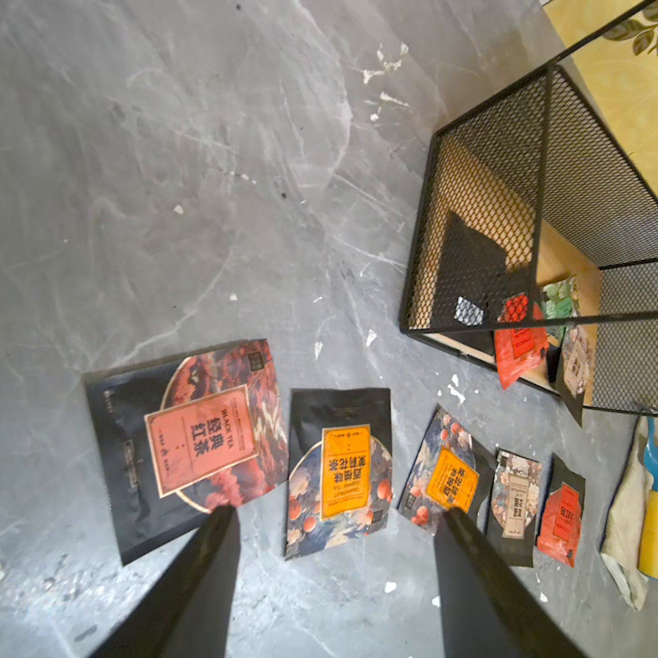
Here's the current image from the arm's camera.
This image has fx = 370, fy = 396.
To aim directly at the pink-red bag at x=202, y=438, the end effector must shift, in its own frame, down.
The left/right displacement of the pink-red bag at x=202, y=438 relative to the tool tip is 6.7 cm left.
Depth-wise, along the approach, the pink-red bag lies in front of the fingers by 8.0 cm.
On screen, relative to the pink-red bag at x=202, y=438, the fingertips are lower.
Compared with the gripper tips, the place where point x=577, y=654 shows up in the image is lower.
